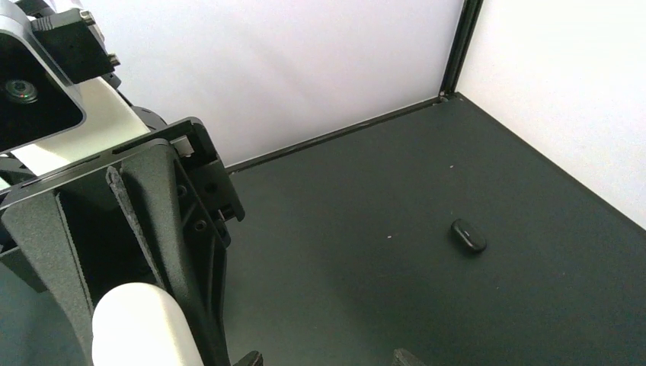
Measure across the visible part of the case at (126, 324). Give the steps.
Physical size ≈ 2.6 cm
Edge pixels: (92, 324), (187, 324)
Apparent size = 187 − 92 = 95 px
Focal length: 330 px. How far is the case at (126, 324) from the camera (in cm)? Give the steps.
Depth = focal length × physical size / apparent size = 330 × 2.6 / 95 = 9.0 cm
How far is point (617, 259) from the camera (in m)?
0.536
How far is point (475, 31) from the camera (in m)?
0.769
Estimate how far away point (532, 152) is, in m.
0.707
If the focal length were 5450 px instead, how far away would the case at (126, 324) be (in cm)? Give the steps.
Depth = focal length × physical size / apparent size = 5450 × 2.6 / 95 = 149.2 cm
